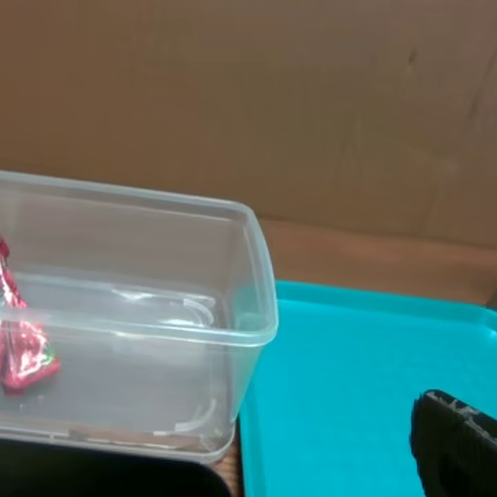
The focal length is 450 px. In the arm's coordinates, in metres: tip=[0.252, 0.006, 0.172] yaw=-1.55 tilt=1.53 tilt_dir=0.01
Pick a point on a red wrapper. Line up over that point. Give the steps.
Red wrapper: at (15, 370)
Spot straight below the gripper: below the image
Gap right in the image ≈ -0.102 m
Gap up in the image ≈ 0.157 m
Image right, in the arm's axes = (cos(yaw), sin(yaw)) = (cos(-1.55), sin(-1.55)) = (0.021, -1.000)
Image up, in the arm's axes = (-sin(yaw), cos(yaw)) = (1.000, 0.021)
Move = gap right · image right + gap up · image up = -0.102 · (0.021, -1.000) + 0.157 · (1.000, 0.021) = (0.155, 0.105) m
Target = tip + move = (0.252, 0.006) + (0.155, 0.105) = (0.407, 0.111) m
Length of the move = √(0.155² + 0.105²) = 0.187 m
Lined up before the move (within 0.02 m)? 0.187 ≥ 0.02, so no
